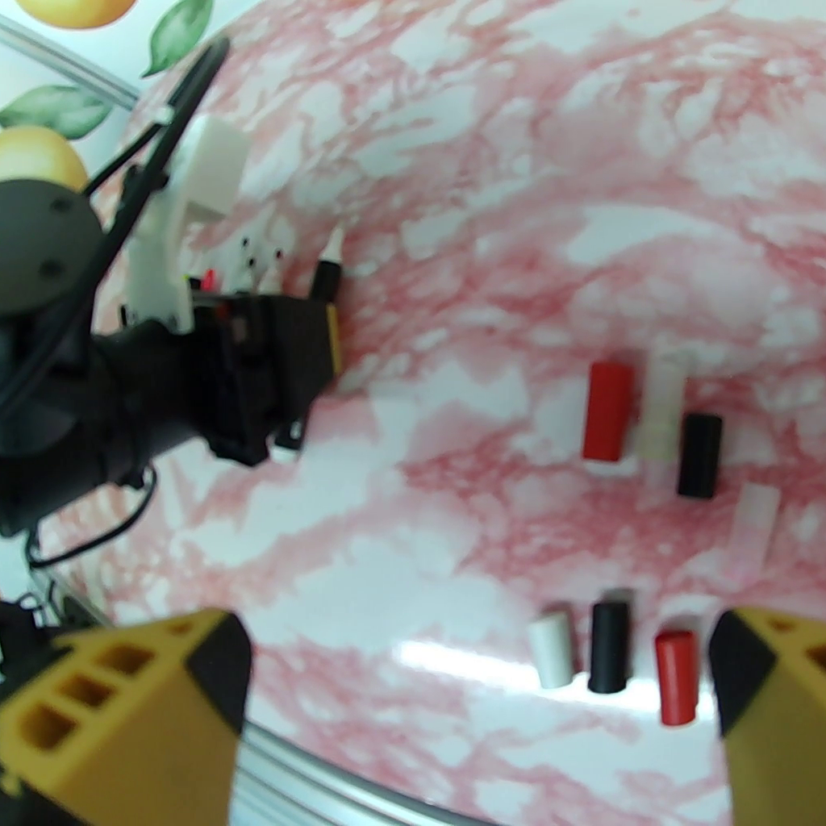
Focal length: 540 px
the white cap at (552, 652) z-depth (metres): 0.190
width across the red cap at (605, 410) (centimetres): 1.8
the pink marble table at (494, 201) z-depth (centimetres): 25.6
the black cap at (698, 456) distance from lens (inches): 7.1
